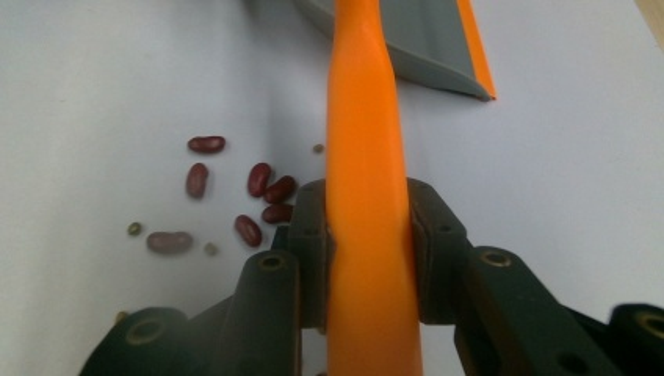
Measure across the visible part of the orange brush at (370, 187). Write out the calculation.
Real size ≈ 2.0 cm
Edge pixels: (325, 189), (405, 187)
Apparent size = √((405 − 325)² + (189 − 187)²) = 80 px
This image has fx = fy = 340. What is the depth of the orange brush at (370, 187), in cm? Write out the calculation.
Distance from the camera = focal length × real size ÷ apparent size = 340 × 2.0 ÷ 80 = 8.5 cm
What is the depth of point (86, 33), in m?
0.168
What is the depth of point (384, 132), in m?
0.086
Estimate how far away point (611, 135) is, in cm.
21.5
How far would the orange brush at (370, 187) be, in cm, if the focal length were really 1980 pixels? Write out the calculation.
Distance from the camera = focal length × real size ÷ apparent size = 1980 × 2.0 ÷ 80 = 49.5 cm
